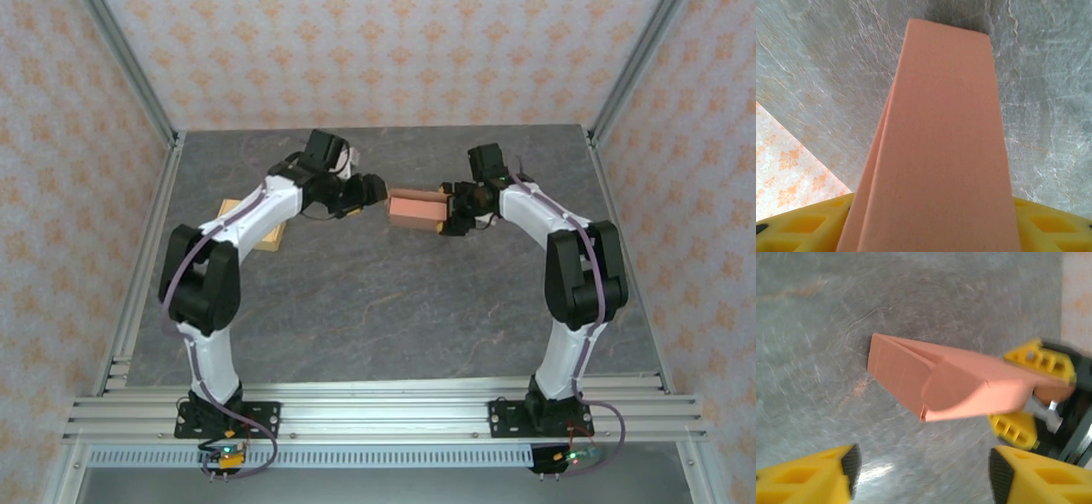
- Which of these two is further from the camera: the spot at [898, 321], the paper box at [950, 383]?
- the spot at [898, 321]
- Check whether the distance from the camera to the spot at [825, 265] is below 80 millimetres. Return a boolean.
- false
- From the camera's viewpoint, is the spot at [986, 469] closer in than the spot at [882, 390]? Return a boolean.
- false
